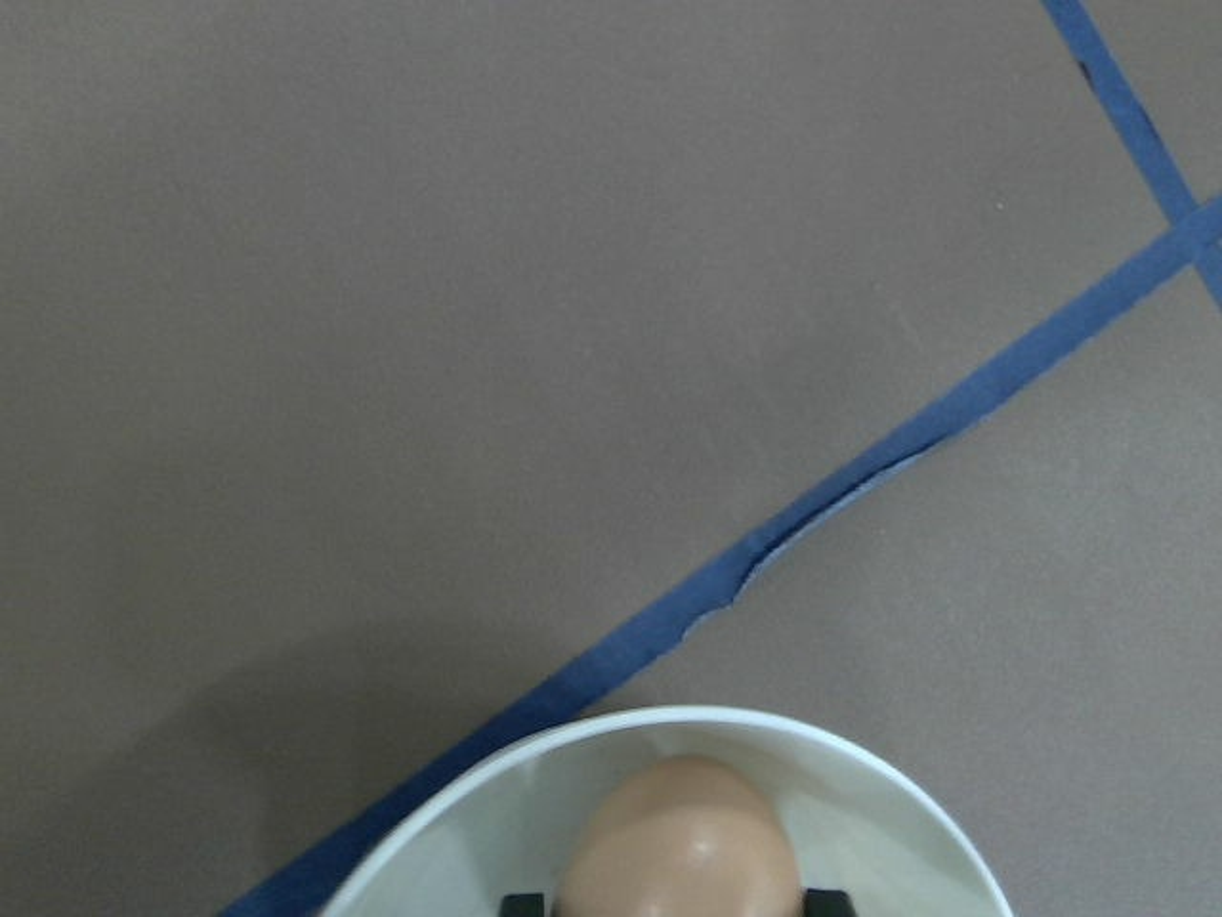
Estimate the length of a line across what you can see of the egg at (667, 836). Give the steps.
Actual size ≈ 3.8 cm
Endpoints: (583, 836), (789, 836)
Size in pixels = 789 - 583 = 206 px
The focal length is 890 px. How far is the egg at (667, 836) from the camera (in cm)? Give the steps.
Depth = focal length · actual size / size in pixels = 890 · 3.8 / 206 = 16.4 cm
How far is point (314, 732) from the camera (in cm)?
16.3
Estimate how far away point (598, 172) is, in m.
0.182
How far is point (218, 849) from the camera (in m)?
0.158
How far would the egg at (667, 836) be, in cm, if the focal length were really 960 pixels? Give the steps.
Depth = focal length · actual size / size in pixels = 960 · 3.8 / 206 = 17.7 cm
